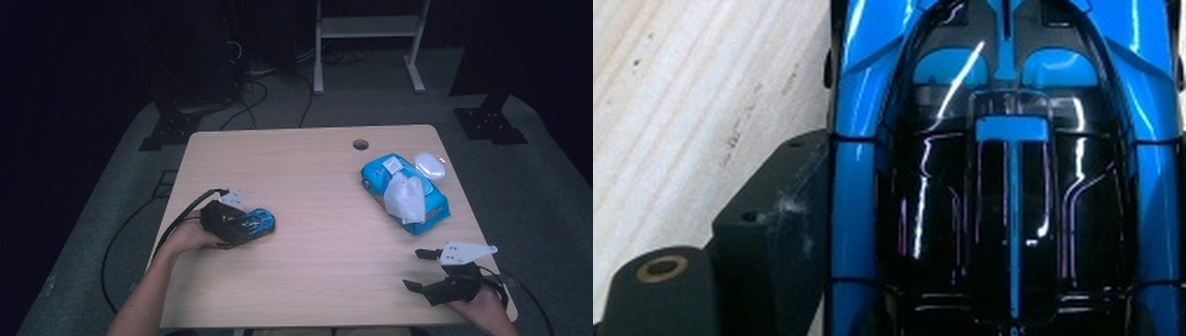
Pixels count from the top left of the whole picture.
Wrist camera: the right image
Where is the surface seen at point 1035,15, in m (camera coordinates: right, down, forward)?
(0.025, -0.026, 0.081)

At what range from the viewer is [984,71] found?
80 mm

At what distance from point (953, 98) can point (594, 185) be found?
97 mm

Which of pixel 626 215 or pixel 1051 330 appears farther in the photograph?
pixel 626 215

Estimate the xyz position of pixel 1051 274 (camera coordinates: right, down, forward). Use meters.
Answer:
(0.024, 0.015, 0.072)

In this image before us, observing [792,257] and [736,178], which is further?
[736,178]

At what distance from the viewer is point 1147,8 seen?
80mm

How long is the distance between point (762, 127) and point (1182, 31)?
0.108m

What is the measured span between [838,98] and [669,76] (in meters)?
0.068

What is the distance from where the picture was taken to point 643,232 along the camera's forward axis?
12.7cm

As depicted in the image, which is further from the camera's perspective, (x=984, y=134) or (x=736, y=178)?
(x=736, y=178)

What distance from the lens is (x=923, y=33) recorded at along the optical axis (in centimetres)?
8.4

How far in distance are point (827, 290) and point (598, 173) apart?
0.079 m

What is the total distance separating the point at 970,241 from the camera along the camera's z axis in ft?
0.244

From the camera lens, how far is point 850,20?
0.088 meters

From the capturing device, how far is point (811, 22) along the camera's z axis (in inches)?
5.19

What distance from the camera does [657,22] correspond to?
138 millimetres
